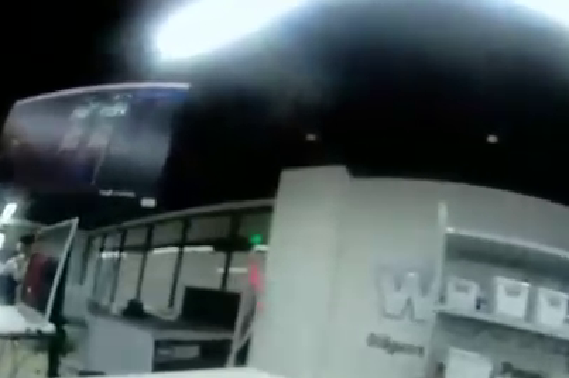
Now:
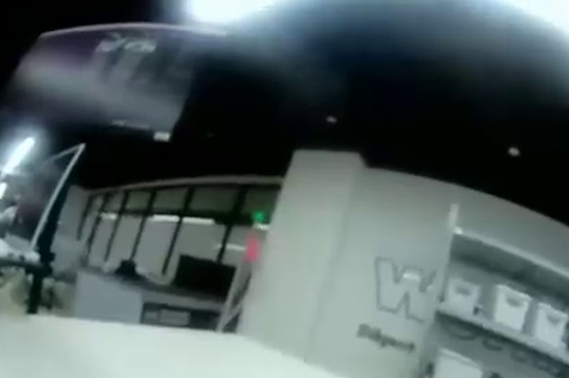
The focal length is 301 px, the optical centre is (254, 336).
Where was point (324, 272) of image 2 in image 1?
[325, 289]
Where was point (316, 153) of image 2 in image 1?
[303, 170]
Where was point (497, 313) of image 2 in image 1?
[499, 304]
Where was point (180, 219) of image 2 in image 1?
[180, 250]
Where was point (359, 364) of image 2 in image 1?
[371, 374]
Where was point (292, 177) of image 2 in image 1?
[283, 197]
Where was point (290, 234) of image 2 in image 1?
[287, 256]
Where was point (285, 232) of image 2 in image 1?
[283, 254]
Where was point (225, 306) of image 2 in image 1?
[234, 335]
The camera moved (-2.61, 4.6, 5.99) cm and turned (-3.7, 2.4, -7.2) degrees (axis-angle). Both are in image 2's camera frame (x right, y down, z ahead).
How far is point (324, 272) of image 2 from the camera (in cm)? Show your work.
In image 1: (325, 289)
Lens distortion: small
With the camera's turn undone = (325, 289) rotated by (3.7, -2.4, 7.2) degrees = (319, 278)
Disparity in y = 278 - 272 = 6 px, too small to triangulate
Depth by eye: about 254.7 cm
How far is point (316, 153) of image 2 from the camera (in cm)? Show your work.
In image 1: (303, 170)
Lens distortion: too large to triangulate
Depth by eye: about 257.2 cm
